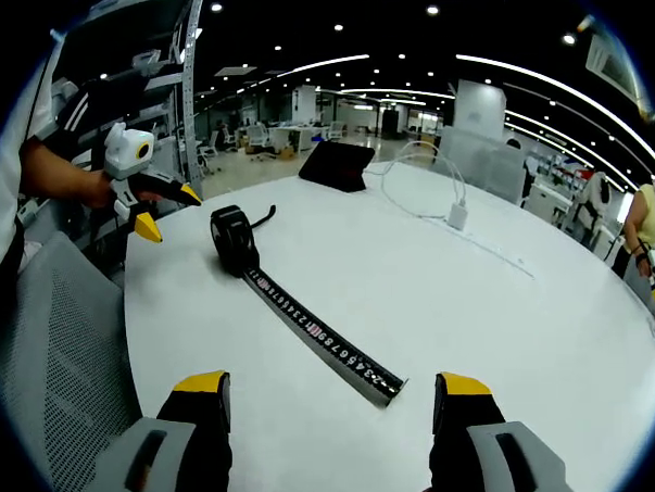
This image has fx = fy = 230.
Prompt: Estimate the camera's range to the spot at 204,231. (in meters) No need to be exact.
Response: 0.41 m

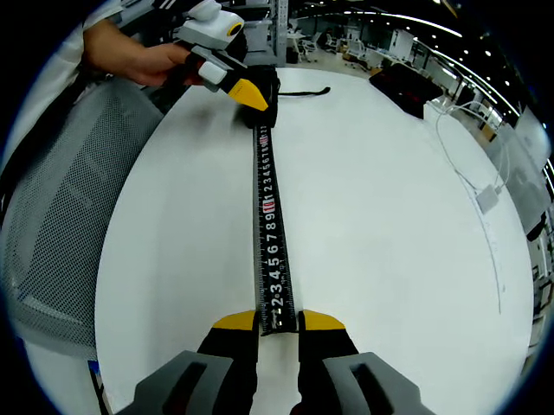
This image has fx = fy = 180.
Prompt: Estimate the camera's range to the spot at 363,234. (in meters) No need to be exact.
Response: 0.16 m

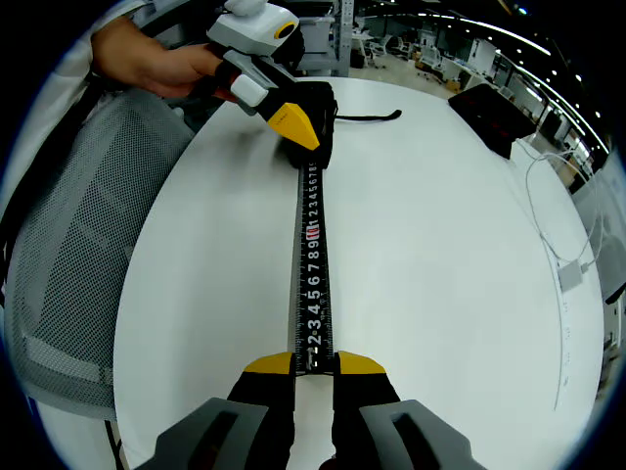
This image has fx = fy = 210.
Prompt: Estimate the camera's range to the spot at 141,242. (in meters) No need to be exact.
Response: 0.17 m

